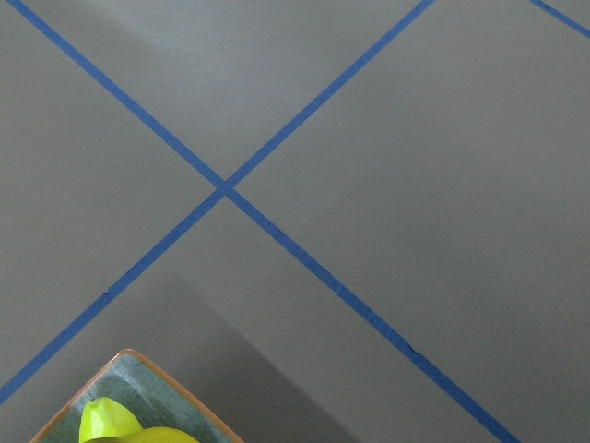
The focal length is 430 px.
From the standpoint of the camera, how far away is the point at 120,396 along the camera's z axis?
0.278m

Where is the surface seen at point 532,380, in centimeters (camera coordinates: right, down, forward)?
(19.1, 12.7, 34.3)

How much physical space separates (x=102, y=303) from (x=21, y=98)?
22.8 centimetres

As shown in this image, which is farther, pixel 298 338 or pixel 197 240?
pixel 197 240

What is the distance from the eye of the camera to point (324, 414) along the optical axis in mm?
331

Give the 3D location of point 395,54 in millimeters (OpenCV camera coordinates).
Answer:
(106, -177, 451)

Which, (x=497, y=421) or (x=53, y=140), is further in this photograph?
(x=53, y=140)

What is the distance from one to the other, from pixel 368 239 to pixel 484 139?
0.518 feet

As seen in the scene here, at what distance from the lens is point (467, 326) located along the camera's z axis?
1.172ft

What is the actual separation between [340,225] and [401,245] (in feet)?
0.185

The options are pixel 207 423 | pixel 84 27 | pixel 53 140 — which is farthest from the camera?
pixel 84 27

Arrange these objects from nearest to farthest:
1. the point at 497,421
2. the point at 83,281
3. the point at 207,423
1. the point at 207,423
2. the point at 497,421
3. the point at 83,281

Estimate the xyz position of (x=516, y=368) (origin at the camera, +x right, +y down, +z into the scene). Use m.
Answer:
(0.180, 0.118, 0.346)

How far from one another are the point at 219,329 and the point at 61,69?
31.0 centimetres

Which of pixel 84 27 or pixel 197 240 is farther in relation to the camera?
pixel 84 27

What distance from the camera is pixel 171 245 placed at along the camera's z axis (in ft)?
1.228

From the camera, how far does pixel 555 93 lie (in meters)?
0.439

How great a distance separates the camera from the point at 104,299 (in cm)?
35.7

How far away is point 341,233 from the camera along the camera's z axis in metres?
0.382

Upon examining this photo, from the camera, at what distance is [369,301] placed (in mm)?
363

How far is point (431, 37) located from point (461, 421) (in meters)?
0.377

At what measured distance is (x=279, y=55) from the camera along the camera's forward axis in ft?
1.464

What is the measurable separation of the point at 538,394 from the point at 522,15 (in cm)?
39.6
